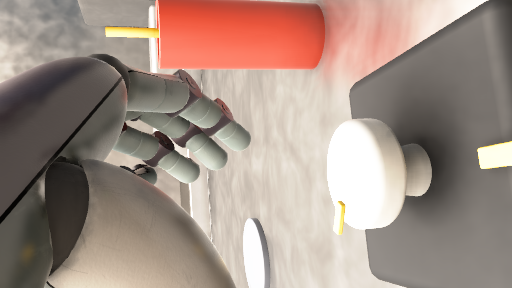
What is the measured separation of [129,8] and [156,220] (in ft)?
5.38

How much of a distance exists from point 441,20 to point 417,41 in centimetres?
2.1

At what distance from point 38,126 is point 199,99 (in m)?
0.10

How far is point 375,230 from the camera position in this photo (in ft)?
0.76

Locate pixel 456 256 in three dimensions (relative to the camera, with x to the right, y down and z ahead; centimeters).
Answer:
(8.4, 4.7, 17.2)

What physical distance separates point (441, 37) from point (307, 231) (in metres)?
0.28

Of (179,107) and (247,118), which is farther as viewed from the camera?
(247,118)

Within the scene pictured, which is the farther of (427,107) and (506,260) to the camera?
(427,107)

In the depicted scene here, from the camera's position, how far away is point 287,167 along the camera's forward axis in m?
0.47

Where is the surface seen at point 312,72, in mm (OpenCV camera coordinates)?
(53, -67, 389)

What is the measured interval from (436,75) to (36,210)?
0.16m

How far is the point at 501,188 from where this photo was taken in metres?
0.15

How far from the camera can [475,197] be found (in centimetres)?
16.1

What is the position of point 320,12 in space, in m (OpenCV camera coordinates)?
(0.056, -0.115, 0.362)

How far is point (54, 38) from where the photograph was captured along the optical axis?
1.71 meters

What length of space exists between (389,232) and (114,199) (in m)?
0.17

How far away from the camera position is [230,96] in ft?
2.48

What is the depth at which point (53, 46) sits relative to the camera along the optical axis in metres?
1.70

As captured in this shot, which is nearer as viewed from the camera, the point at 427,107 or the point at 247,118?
the point at 427,107

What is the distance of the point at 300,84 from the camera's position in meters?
0.42

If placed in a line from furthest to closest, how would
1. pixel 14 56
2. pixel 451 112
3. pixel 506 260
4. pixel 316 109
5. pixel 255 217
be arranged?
pixel 14 56 > pixel 255 217 > pixel 316 109 > pixel 451 112 > pixel 506 260

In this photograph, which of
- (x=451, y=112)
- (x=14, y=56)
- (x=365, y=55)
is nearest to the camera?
(x=451, y=112)

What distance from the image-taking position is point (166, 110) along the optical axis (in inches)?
6.58
